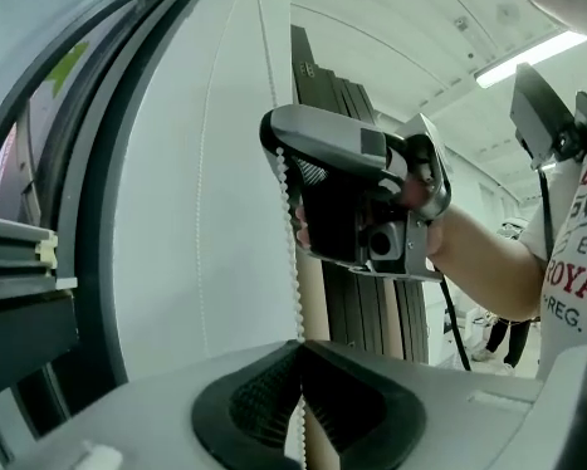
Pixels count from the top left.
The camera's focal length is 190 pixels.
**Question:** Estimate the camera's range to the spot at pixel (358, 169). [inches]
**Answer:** ~4.9 in

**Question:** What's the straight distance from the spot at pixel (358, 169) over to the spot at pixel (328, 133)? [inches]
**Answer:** ~1.2 in

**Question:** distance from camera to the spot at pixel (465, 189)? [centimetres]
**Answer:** ~237.8 cm

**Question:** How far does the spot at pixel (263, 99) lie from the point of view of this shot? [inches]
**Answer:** ~11.1 in

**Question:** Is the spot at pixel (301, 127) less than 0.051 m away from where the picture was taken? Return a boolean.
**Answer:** false

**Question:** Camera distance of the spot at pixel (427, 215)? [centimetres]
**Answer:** ~14.5 cm

